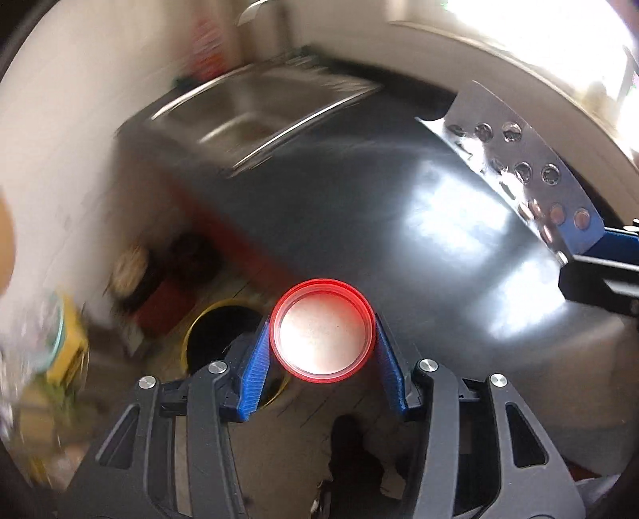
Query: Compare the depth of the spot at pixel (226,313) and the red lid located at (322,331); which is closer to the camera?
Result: The red lid located at (322,331), I think.
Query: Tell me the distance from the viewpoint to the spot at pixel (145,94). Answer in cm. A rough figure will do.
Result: It's about 54 cm away.
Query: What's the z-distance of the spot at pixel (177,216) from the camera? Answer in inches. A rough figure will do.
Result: Estimated at 39 in.
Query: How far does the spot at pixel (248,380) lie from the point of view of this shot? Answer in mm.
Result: Estimated at 71 mm.
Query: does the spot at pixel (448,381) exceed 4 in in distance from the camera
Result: No.
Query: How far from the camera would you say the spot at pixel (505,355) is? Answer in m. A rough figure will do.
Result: Estimated at 0.18 m.
